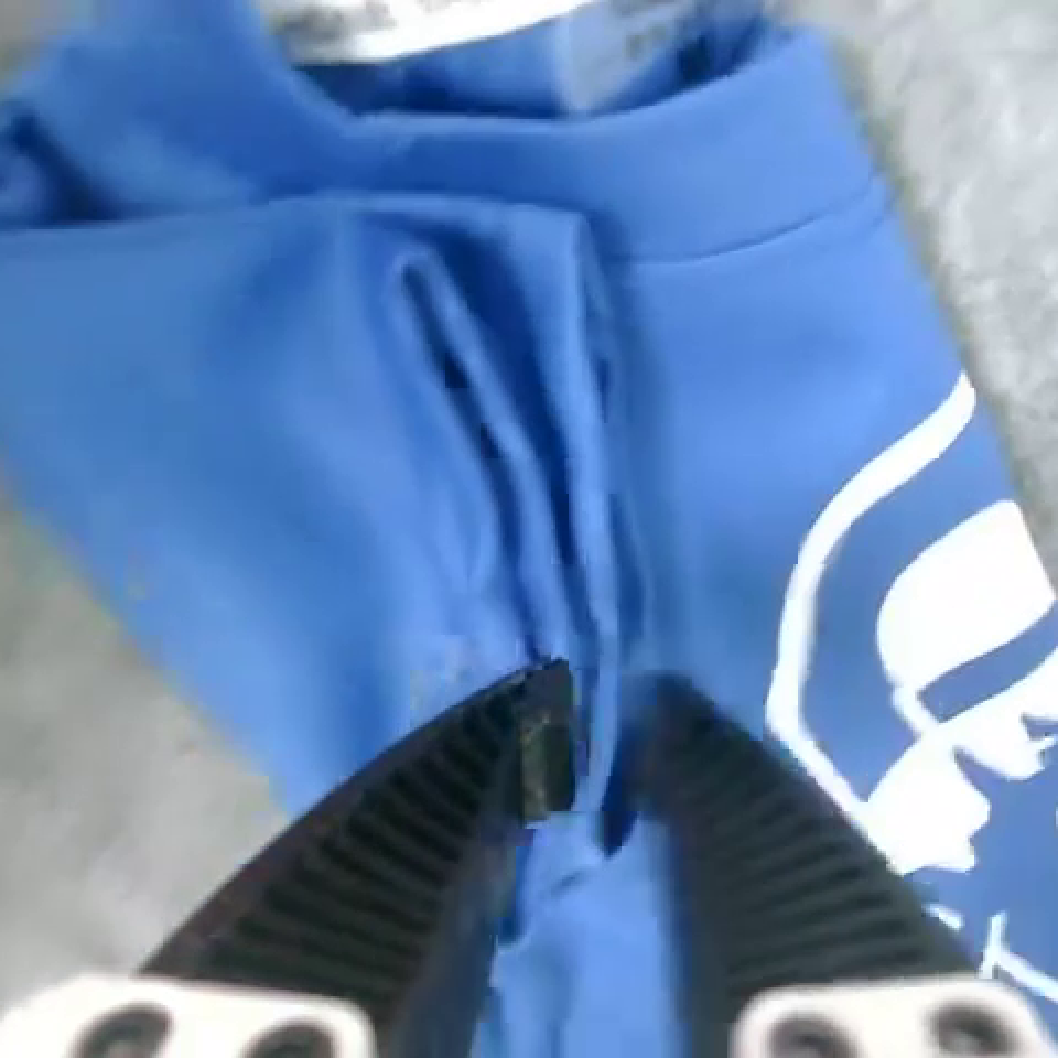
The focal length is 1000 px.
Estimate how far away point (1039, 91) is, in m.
0.149
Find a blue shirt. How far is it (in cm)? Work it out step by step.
Location: (250, 441)
Edges: (234, 721), (976, 397)
Size in the image = sqrt((976 - 234)**2 + (721 - 397)**2) = 810 px
True size ~ 12.9 cm
Distance from the camera = focal length * true size / size in the image = 1000 * 12.9 / 810 = 15.9 cm
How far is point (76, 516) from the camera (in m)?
0.153
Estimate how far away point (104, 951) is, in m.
0.196
